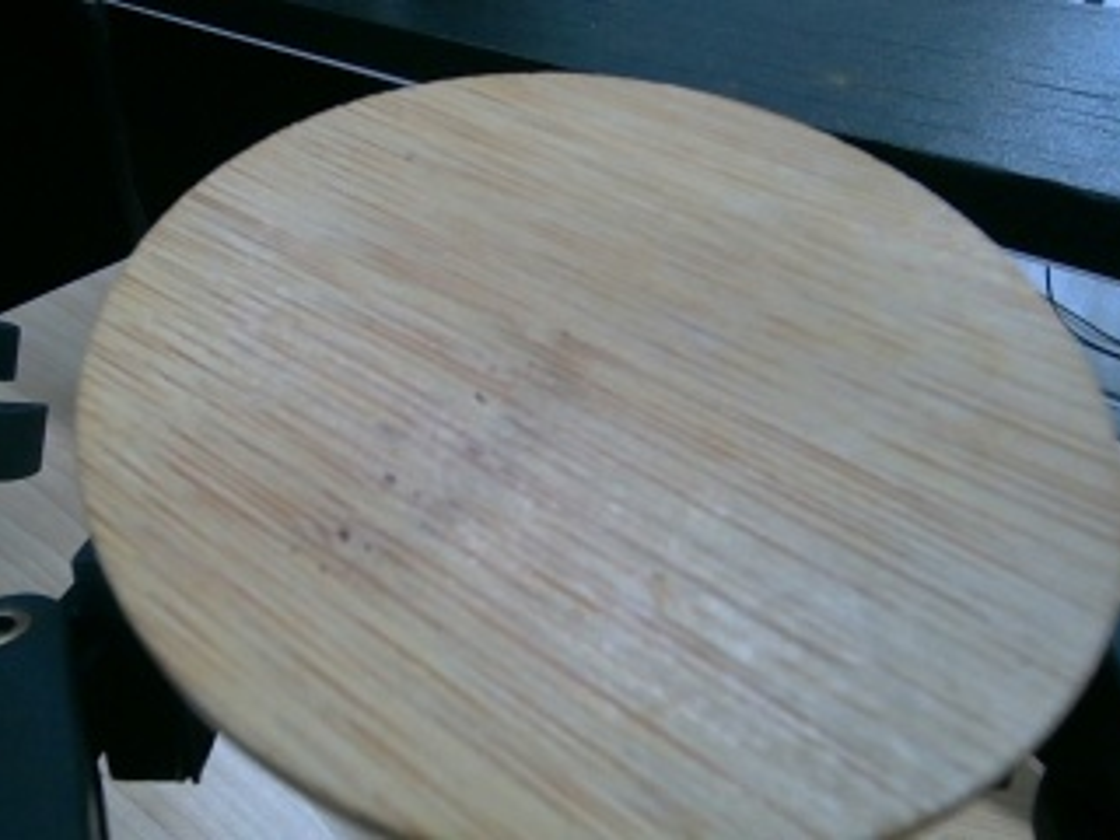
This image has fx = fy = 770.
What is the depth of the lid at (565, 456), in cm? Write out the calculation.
Physical size ≈ 9.4 cm
Edges: (82, 456), (1118, 456)
Apparent size = 1118 - 82 = 1036 px
Depth = focal length * physical size / apparent size = 770 * 9.4 / 1036 = 7.0 cm
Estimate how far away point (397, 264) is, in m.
0.083
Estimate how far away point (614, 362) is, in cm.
7.5
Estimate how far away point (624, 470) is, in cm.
6.8
